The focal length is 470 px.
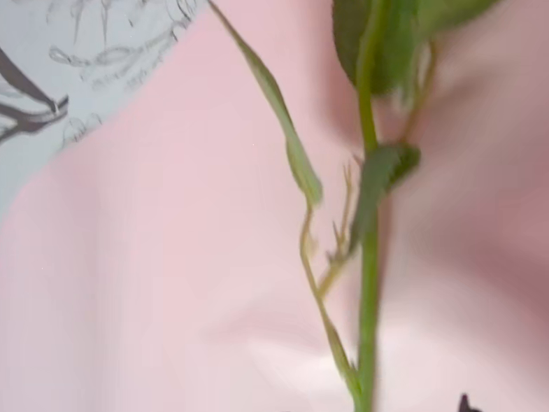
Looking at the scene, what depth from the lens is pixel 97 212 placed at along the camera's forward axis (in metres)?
0.23

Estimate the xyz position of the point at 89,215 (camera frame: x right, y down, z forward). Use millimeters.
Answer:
(-77, 3, 230)

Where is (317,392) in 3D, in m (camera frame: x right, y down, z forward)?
(0.015, 0.055, 0.154)

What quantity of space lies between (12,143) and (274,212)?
0.17 m

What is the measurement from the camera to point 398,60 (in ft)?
0.45

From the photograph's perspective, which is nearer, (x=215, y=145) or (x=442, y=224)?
(x=442, y=224)

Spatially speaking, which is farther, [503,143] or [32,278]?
[32,278]

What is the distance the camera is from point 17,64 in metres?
0.28

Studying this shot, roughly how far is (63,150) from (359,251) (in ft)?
0.53

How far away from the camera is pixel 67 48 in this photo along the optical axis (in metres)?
0.25

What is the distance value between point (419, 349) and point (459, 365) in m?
0.01

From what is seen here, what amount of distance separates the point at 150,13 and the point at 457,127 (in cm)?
14.9

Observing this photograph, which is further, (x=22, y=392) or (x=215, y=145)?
(x=22, y=392)

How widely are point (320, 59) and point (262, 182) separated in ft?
0.15

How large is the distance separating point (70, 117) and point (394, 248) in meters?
0.17

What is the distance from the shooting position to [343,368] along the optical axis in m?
0.15

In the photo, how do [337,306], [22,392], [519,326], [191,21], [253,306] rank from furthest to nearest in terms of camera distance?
[22,392], [191,21], [253,306], [337,306], [519,326]

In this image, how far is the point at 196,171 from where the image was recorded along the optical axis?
0.19m

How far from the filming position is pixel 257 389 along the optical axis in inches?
6.64

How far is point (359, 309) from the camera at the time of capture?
0.15 m

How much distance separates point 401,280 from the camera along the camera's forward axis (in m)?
0.14

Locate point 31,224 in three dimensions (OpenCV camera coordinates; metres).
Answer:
(-0.111, 0.007, 0.255)

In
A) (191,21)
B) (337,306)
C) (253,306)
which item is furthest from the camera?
(191,21)
